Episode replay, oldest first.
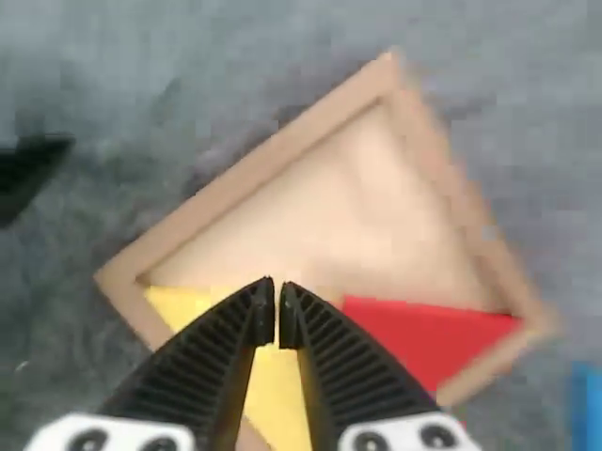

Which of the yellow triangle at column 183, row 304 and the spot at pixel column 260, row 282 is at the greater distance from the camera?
the yellow triangle at column 183, row 304

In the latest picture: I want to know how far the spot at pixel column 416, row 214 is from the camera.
6.2 in

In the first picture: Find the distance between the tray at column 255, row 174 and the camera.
5.7 in

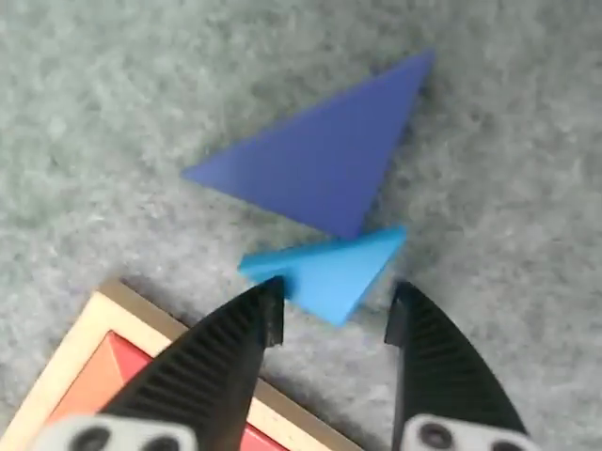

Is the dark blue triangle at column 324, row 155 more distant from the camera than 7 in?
no

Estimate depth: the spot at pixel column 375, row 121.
4.1 in

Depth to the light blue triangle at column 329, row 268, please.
4.7 in

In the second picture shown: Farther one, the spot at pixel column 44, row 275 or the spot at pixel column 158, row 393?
the spot at pixel column 44, row 275

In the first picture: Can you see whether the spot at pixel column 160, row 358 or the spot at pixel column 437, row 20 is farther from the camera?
the spot at pixel column 437, row 20

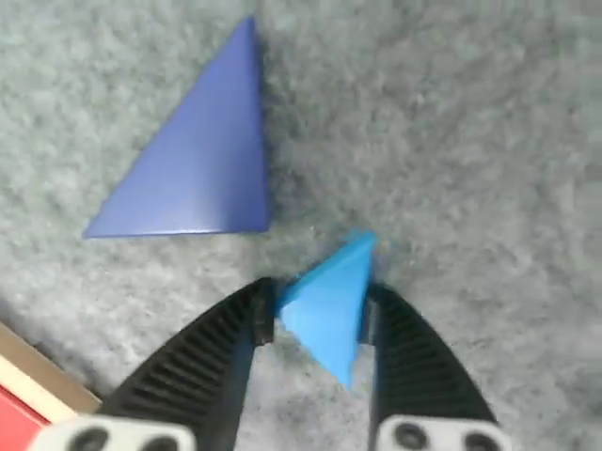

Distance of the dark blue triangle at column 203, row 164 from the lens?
3.9 in

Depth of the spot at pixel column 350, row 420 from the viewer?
5.2 in

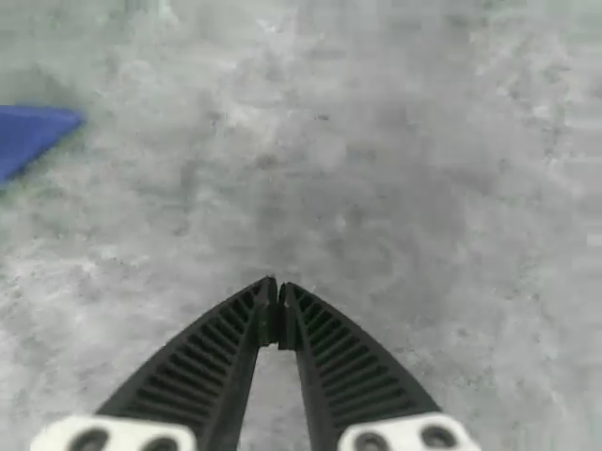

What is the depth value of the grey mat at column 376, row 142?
5.5 in

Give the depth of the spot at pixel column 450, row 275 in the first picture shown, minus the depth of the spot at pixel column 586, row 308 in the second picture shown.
1.6 in

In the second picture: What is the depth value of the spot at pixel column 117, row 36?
4.1 in

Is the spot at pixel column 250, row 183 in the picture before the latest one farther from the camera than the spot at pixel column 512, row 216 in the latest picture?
no

